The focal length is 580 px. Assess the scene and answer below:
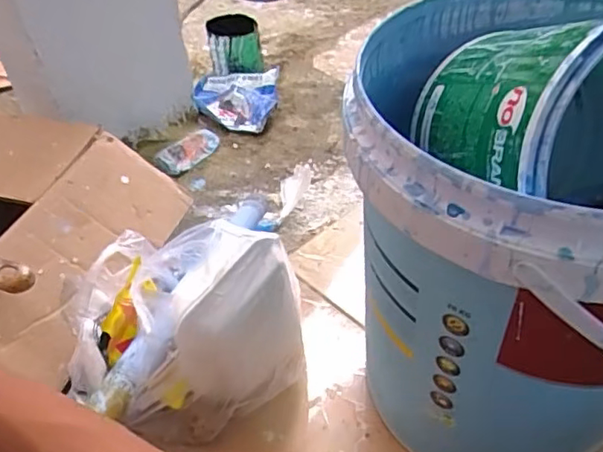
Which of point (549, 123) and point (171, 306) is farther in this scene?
point (171, 306)

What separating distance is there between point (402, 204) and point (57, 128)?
58.5 cm

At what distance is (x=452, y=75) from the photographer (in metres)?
0.451

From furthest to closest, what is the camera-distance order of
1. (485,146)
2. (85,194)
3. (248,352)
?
(85,194) → (248,352) → (485,146)

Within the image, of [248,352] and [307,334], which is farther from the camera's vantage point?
[307,334]

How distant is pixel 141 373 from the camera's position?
0.508m

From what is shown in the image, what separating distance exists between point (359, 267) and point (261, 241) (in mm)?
256

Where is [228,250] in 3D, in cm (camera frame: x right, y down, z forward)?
(-6.5, 2.2, 51.7)

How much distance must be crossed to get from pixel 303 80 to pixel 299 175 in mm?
304

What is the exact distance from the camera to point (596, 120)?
514mm

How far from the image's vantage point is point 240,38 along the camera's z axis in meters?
1.065

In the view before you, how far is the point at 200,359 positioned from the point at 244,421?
4.51 inches

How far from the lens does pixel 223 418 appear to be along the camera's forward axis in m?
0.587

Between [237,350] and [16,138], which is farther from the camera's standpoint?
[16,138]

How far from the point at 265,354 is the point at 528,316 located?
280mm

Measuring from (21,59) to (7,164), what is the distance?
191 millimetres

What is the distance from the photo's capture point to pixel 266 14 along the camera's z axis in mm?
1367

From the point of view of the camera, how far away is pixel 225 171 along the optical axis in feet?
3.105

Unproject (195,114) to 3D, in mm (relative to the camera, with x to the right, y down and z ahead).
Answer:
(-188, -198, 1028)

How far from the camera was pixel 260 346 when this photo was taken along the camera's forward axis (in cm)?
55.7

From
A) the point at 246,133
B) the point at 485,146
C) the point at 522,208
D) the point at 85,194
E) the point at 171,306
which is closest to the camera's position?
the point at 522,208

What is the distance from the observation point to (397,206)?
0.354 m

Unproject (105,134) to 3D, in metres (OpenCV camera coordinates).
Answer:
(-0.254, -0.118, 0.753)
